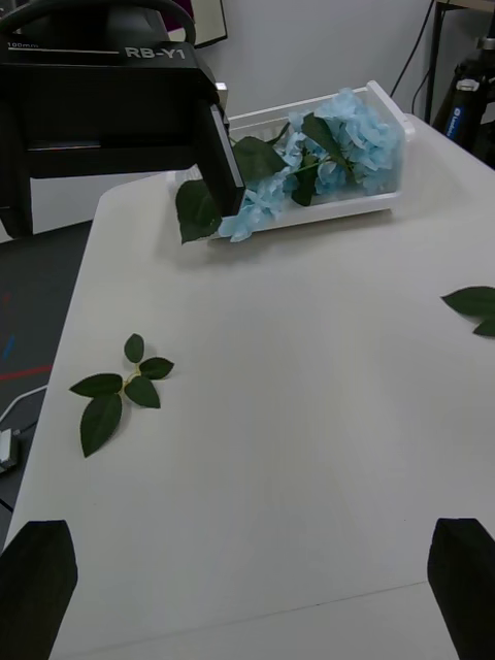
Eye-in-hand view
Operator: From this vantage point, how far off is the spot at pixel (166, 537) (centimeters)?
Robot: 36.2 centimeters.
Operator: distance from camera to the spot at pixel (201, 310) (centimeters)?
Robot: 56.9 centimeters.
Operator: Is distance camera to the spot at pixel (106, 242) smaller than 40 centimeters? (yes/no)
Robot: No.
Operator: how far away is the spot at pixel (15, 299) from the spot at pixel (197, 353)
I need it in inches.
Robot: 79.7 inches.
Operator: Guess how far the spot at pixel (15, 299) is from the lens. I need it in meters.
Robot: 2.161 meters.
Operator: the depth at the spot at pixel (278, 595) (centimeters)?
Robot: 31.3 centimeters.
